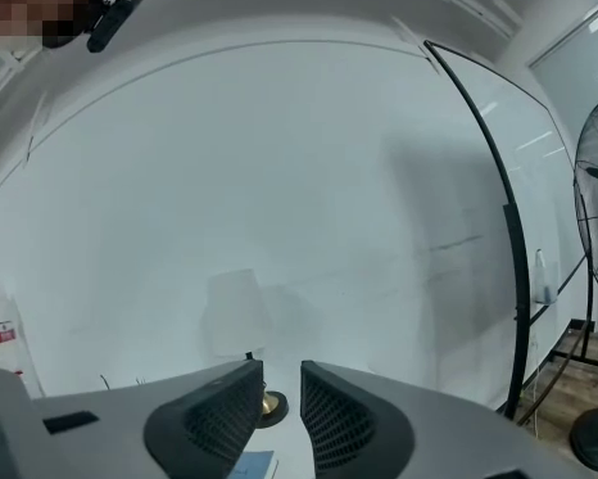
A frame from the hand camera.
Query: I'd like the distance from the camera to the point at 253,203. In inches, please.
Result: 23.2 inches
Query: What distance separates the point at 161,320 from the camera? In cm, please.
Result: 48.4 centimetres
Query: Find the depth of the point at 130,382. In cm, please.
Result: 41.9 centimetres
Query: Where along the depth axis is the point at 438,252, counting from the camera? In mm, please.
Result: 642 millimetres
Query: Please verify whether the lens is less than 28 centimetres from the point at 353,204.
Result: No
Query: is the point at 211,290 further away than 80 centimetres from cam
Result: No
